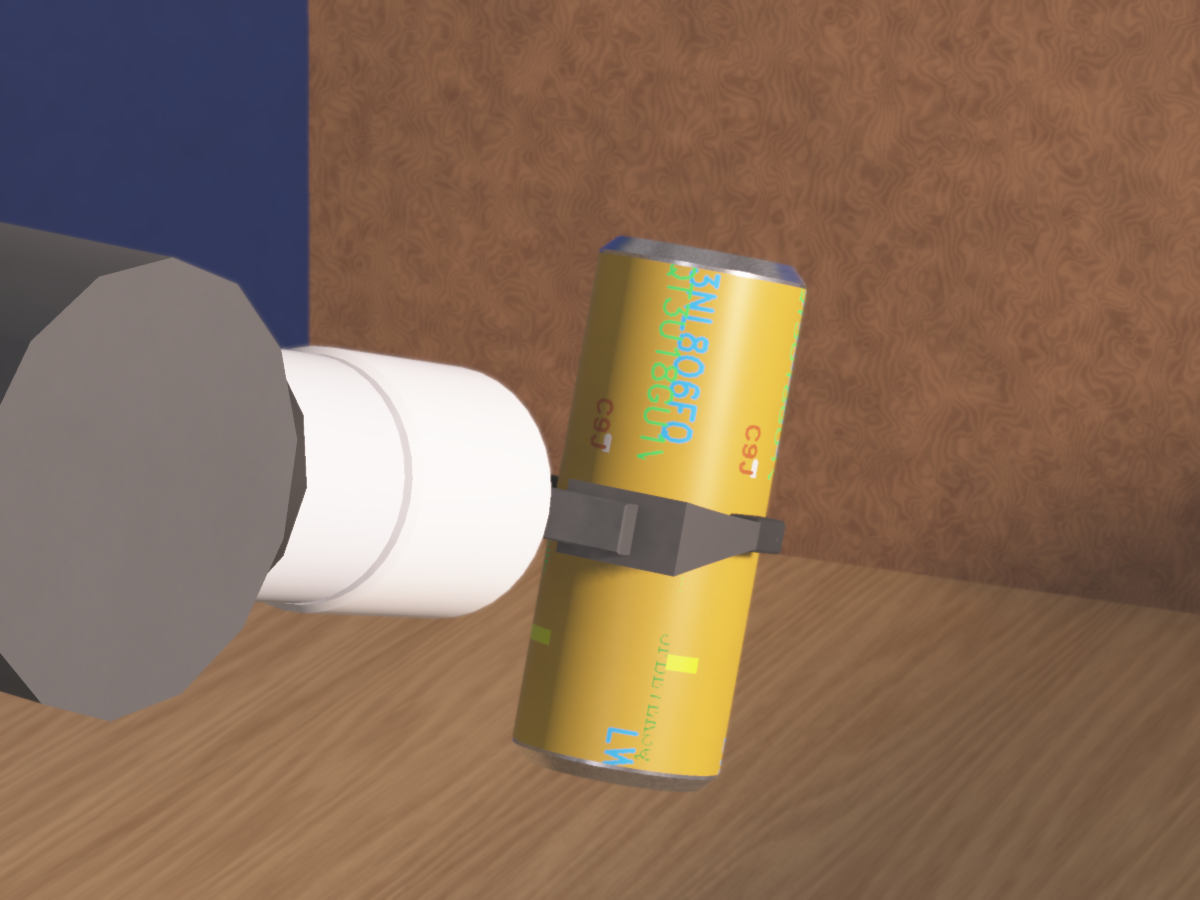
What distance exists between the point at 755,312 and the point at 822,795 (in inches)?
35.73

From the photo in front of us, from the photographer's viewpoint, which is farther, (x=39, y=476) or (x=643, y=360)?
(x=643, y=360)

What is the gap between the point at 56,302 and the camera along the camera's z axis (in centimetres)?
69.8

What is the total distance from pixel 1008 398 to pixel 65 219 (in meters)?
2.112

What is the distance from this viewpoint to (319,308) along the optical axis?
2.302m

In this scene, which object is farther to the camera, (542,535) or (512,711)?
(512,711)

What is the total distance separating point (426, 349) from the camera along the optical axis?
228.1 centimetres

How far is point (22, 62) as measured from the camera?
406.7 cm

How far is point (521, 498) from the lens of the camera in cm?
87.8

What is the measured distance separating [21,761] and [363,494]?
1.093 meters

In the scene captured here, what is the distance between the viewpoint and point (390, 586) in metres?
0.850

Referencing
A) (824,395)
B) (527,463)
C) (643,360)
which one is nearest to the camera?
(527,463)

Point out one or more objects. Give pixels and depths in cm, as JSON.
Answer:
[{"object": "can", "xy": [676, 435], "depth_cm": 97.2}]

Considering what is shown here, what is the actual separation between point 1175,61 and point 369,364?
1276 millimetres

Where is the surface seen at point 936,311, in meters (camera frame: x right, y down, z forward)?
(0.183, -0.075, 2.149)

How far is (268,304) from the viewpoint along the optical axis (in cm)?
405.3

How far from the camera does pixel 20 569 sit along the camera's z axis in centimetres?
69.8

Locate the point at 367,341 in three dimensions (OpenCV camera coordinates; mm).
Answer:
(-135, -63, 2295)
